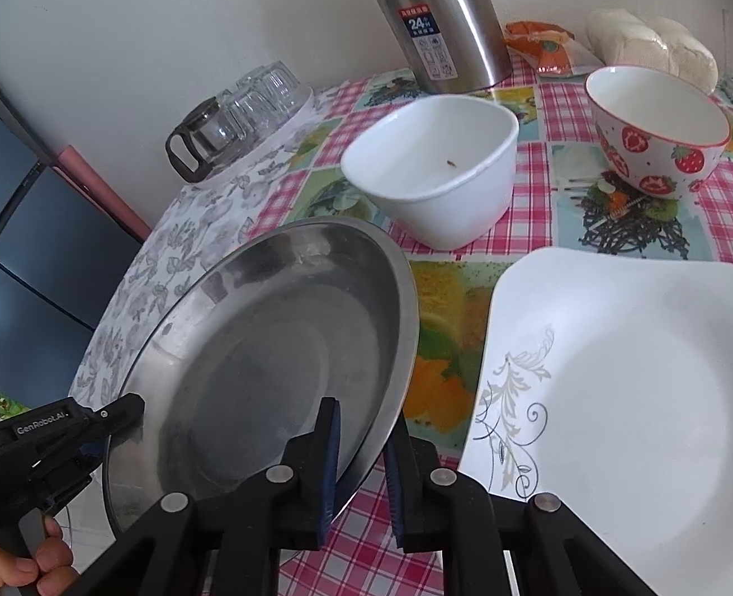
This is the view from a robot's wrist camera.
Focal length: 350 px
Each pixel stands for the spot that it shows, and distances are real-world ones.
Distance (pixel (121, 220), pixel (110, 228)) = 3.8 inches.
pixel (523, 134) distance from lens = 10.2 inches.
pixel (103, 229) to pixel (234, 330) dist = 52.9 inches.
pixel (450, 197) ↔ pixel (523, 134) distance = 6.3 inches.
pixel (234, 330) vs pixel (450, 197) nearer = Pixel (450, 197).
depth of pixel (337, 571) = 5.4 inches.
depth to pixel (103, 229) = 42.6 inches.
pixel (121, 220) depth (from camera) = 47.1 inches.
